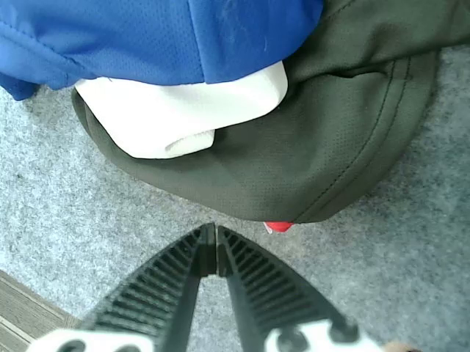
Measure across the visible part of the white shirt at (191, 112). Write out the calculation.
Real size ≈ 8.5 cm
Edges: (98, 121), (278, 105)
Size in the image = √((278 − 98)² + (121 − 105)²) = 181 px
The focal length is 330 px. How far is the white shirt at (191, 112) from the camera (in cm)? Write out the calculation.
Distance from the camera = focal length × real size / size in the image = 330 × 8.5 / 181 = 15.5 cm
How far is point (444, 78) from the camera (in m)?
0.16
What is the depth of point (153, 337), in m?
0.08
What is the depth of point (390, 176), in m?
0.17
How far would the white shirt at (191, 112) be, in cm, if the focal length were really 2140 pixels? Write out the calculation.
Distance from the camera = focal length × real size / size in the image = 2140 × 8.5 / 181 = 100.5 cm
